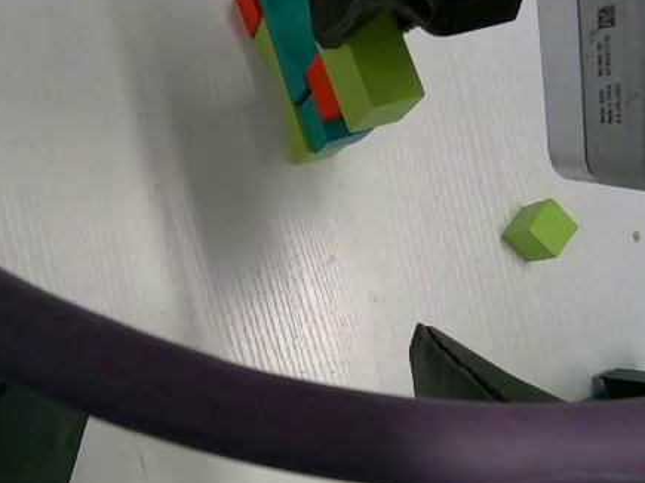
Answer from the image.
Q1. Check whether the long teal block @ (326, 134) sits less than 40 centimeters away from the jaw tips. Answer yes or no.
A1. yes

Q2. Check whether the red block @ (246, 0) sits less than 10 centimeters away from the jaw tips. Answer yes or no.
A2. no

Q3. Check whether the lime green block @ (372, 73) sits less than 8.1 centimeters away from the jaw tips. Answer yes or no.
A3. no

